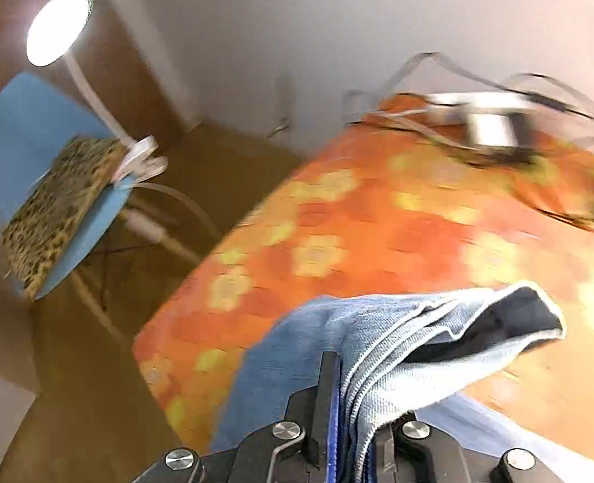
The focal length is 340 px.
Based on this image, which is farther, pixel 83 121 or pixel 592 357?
pixel 83 121

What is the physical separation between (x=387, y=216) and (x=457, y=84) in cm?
29.3

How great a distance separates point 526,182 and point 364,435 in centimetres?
42.0

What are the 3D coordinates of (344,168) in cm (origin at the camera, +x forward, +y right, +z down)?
(49.6, 6.8, -10.8)

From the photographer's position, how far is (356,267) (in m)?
0.378

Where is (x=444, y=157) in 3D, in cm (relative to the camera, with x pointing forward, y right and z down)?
(44.1, 20.3, -12.3)

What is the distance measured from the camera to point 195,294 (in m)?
0.444

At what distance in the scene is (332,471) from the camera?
0.065m

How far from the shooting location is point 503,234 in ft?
1.098

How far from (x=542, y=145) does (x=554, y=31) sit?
0.578 ft

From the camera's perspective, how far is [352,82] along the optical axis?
69.3 centimetres

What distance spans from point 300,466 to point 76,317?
138.2 centimetres

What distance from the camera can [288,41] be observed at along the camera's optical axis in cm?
73.4

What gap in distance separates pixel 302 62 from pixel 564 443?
2.840ft

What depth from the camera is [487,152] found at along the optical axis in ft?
1.346

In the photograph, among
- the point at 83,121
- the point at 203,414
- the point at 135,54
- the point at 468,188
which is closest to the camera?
the point at 203,414

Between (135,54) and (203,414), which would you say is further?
(135,54)

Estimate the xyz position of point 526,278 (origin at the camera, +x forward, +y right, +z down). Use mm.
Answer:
(293, 234, 33)

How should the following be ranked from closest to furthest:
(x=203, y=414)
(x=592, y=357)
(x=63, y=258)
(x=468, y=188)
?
(x=592, y=357) → (x=203, y=414) → (x=468, y=188) → (x=63, y=258)

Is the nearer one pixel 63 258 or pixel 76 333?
pixel 63 258

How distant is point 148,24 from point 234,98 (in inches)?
23.78

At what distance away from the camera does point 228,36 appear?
89.6 cm

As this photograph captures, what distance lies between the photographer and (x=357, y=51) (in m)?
0.610
